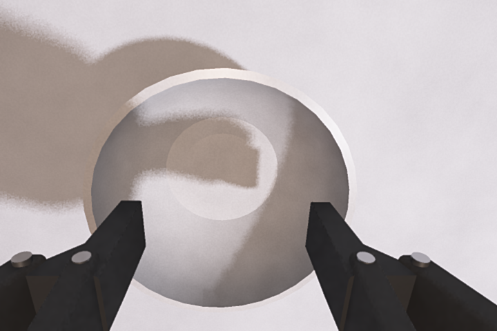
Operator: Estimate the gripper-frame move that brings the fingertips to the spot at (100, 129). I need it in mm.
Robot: Left by 61mm, up by 28mm and forward by 42mm
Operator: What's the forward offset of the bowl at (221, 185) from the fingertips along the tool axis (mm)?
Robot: 40mm
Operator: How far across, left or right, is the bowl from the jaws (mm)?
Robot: Left by 3mm
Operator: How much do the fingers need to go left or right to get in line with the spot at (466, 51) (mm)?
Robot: Right by 115mm
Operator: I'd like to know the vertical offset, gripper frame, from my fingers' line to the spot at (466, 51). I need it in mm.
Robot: Up by 63mm
